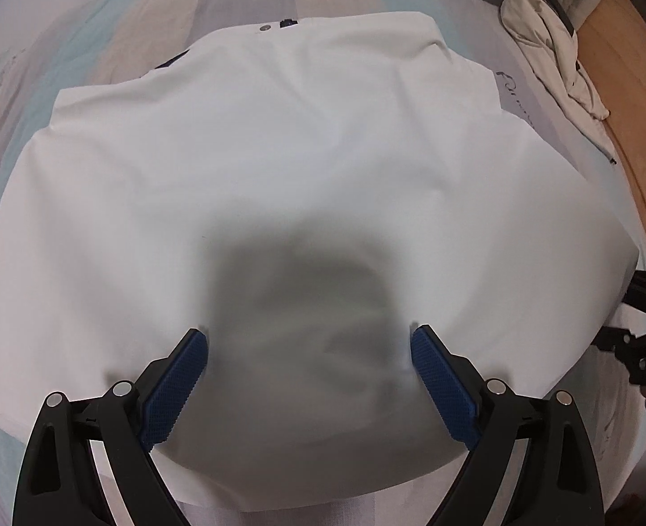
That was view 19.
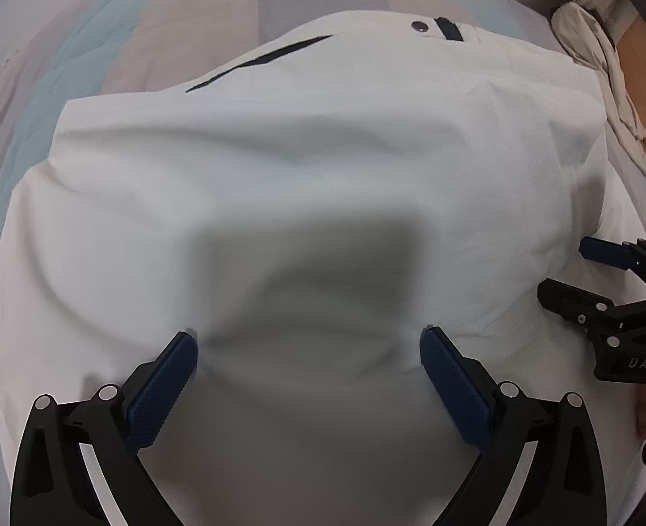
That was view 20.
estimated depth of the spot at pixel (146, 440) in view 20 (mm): 58
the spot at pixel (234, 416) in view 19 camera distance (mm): 138
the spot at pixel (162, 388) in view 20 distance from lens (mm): 78
